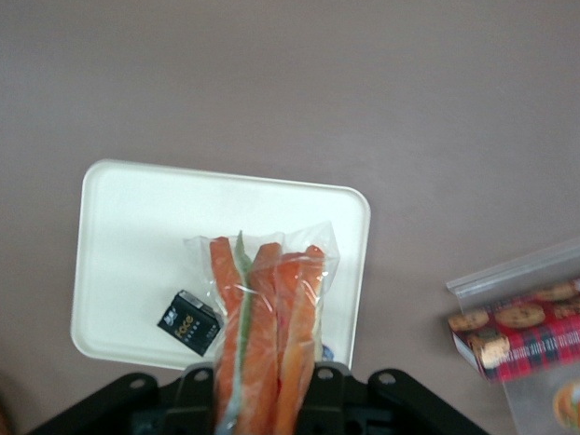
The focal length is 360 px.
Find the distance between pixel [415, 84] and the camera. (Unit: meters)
approximately 0.460 m

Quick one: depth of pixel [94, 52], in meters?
approximately 0.487 m

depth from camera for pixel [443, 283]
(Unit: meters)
approximately 0.465 m

